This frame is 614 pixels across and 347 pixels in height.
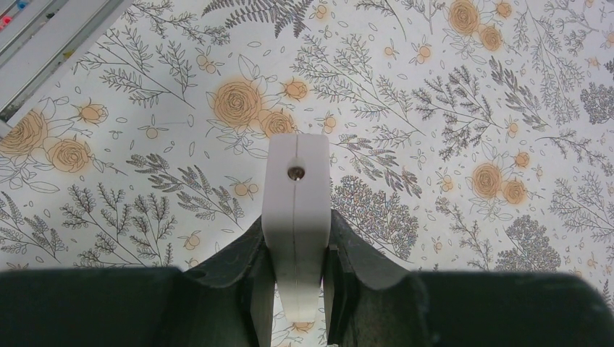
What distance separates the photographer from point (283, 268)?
11.5cm

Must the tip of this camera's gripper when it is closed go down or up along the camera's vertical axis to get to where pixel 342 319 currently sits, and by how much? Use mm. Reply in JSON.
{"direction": "down", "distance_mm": 21}

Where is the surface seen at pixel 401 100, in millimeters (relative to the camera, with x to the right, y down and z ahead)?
(96, -78, 320)

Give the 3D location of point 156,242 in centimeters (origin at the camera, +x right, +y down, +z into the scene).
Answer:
(-13.0, 5.6, 26.4)

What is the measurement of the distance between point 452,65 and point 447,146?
0.088 m

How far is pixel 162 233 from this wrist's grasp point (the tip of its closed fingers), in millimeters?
172

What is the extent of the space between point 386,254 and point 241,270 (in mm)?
262

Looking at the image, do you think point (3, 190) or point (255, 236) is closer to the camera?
point (255, 236)

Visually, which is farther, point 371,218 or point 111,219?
point 371,218

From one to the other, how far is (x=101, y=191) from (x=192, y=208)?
7.3 cm

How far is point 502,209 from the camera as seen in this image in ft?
1.150

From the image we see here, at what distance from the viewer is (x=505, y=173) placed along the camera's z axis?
13.83 inches

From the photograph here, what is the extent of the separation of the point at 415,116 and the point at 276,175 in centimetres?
26.4

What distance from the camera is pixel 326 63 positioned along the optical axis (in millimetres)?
301

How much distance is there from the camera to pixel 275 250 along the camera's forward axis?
0.104 m

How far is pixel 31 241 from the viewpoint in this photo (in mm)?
243

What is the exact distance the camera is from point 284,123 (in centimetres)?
29.1

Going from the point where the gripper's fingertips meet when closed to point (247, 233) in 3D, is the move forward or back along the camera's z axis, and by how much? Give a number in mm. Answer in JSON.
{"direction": "back", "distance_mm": 37}

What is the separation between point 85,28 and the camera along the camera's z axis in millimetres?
256

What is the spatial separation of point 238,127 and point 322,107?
82 mm

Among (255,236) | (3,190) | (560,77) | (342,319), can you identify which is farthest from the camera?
(560,77)

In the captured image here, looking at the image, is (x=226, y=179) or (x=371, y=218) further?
(x=371, y=218)

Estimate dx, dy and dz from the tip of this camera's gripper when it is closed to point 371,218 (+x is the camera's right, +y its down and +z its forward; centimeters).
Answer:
(6.5, 2.3, 16.2)

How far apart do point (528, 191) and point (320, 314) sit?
27.9 cm

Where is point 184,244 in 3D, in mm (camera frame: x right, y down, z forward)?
(-107, 59, 270)

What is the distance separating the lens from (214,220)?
27.6 cm

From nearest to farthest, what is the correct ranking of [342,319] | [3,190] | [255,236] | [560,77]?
[342,319], [255,236], [3,190], [560,77]
